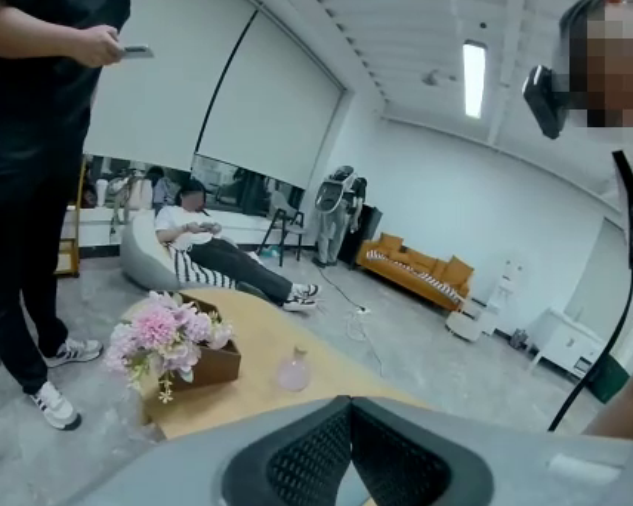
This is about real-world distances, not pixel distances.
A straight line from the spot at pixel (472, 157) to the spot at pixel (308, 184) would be 9ft long.
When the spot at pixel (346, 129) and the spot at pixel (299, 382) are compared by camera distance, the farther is the spot at pixel (346, 129).
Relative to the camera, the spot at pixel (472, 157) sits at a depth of 10ft.
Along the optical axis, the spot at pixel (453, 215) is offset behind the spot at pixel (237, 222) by 2ft.
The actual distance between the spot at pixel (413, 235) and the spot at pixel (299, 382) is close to 12ft.
